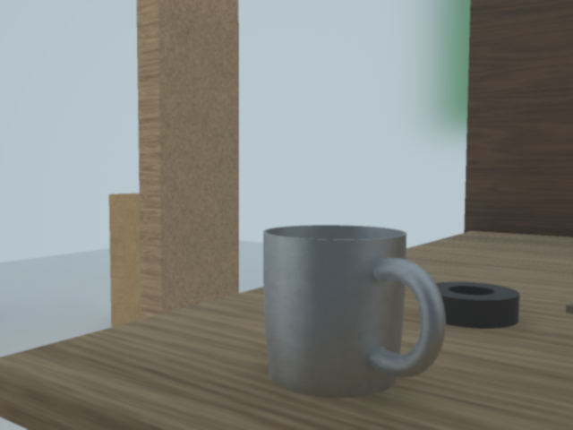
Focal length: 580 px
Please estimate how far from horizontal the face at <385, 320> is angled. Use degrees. 88 deg
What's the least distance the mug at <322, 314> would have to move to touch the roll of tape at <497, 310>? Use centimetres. 9.3cm
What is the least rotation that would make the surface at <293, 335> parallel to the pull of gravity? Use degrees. 3 deg
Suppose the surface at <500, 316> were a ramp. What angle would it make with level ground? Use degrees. 90 deg
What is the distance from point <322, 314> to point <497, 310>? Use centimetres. 17.4cm
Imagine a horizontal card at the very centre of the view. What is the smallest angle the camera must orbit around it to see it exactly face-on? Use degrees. 86 deg
